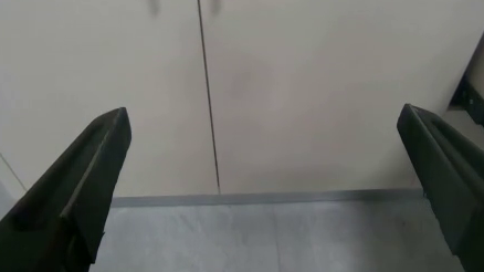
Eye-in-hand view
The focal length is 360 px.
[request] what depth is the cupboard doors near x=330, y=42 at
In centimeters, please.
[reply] The cupboard doors near x=330, y=42 sits about 49.2 centimeters away.
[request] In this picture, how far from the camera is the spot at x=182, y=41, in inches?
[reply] It's roughly 18.9 inches from the lens.
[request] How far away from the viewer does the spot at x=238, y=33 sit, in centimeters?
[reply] 47.5 centimeters.
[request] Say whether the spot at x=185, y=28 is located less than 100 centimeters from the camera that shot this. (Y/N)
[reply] Y
